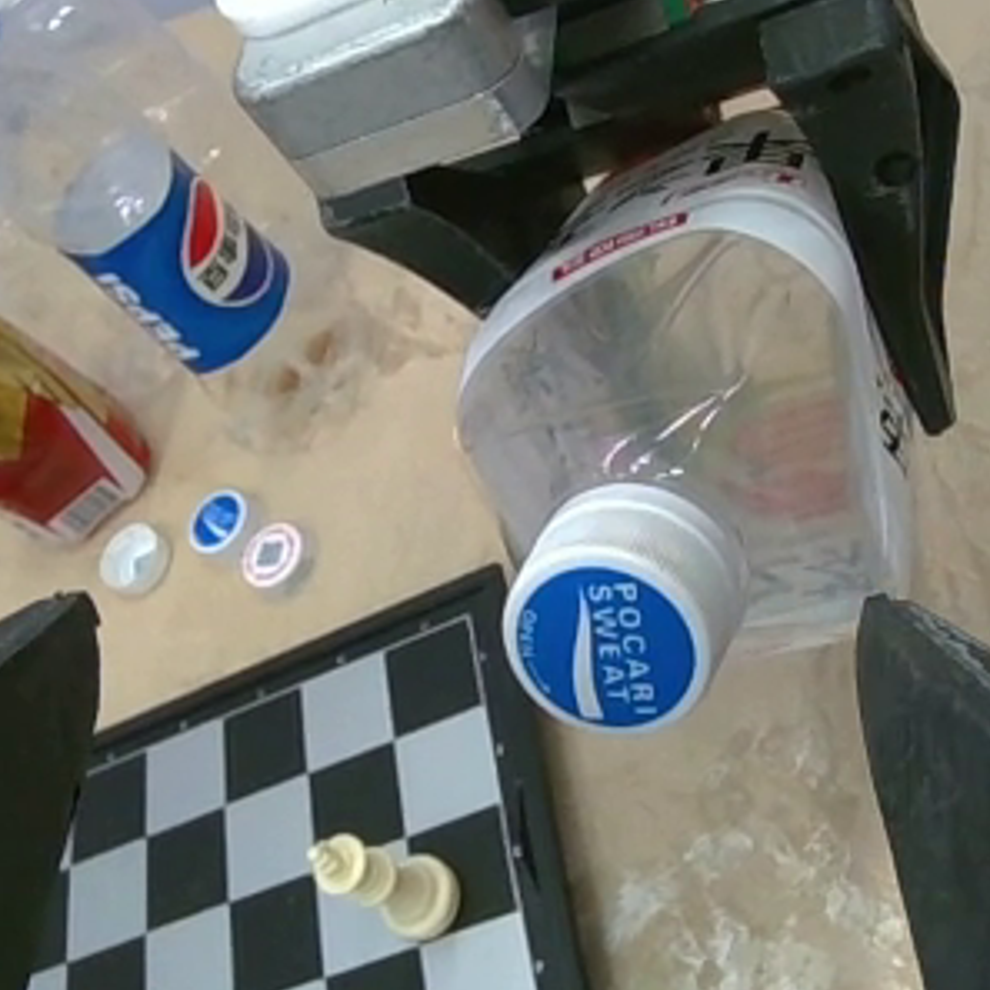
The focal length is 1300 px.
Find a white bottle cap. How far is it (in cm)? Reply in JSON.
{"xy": [625, 615], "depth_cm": 17.2}
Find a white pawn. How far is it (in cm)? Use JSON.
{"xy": [415, 895], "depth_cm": 39.6}
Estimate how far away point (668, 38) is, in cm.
22.8
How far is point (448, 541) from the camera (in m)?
0.51
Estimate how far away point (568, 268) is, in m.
0.23
